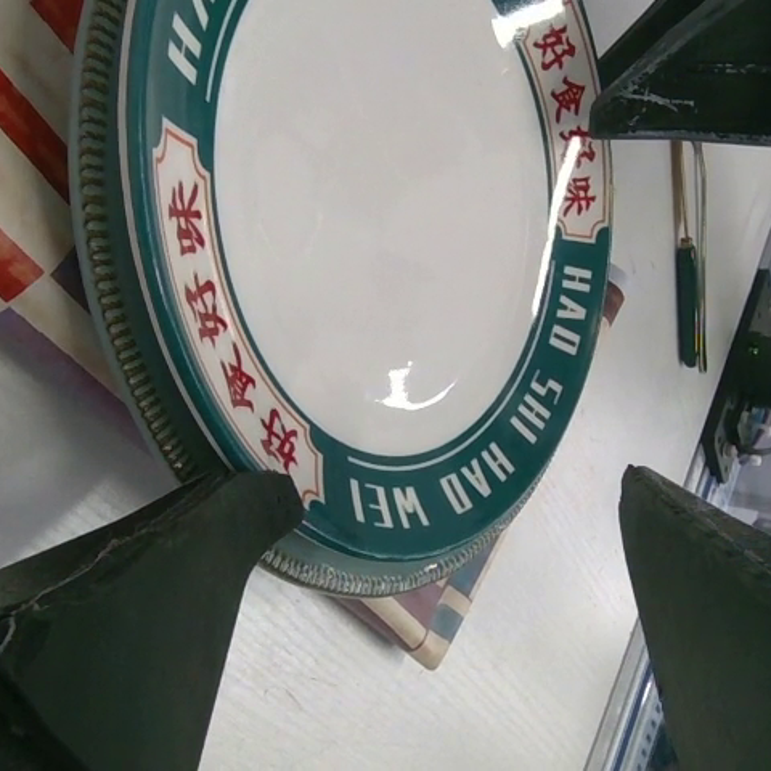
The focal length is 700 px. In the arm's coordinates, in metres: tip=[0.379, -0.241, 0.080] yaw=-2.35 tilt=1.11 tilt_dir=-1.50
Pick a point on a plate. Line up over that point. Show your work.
Plate: pixel (342, 169)
Spot straight below the gripper: (322, 452)
Offset right in the image ≈ 0.020 m
Offset up in the image ≈ 0.071 m
Image right, in the arm's axes = (cos(yaw), sin(yaw)) = (cos(-2.35), sin(-2.35)) = (-0.703, -0.711)
Image up, in the arm's axes = (-sin(yaw), cos(yaw)) = (0.711, -0.703)
Move = offset right * image right + offset up * image up = 0.020 * (-0.703, -0.711) + 0.071 * (0.711, -0.703) = (0.036, -0.064) m
Goal = tip + move = (0.379, -0.241) + (0.036, -0.064) = (0.415, -0.305) m
Length of the move = sqrt(0.036^2 + (-0.064)^2) = 0.073 m
Lined up to begin with (within 0.02 m)? 0.073 >= 0.02, so no
